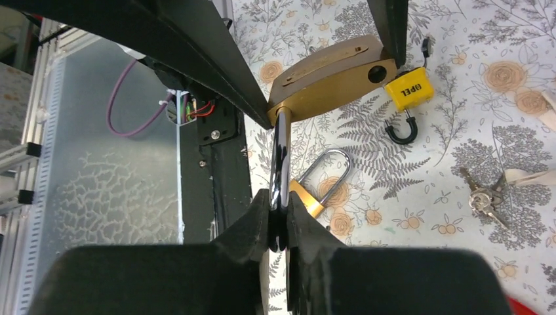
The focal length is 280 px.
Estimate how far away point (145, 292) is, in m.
0.031
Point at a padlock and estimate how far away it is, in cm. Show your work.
Location: (315, 206)
Opposite edges: (311, 164), (335, 190)
Size in pixels = √((335 − 311)² + (190 − 164)²) = 35 px
Physical size ≈ 4.7 cm
Depth = focal length × physical size / size in pixels = 280 × 4.7 / 35 = 37.6 cm
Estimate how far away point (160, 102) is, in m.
0.508
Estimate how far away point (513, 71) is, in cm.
32.0
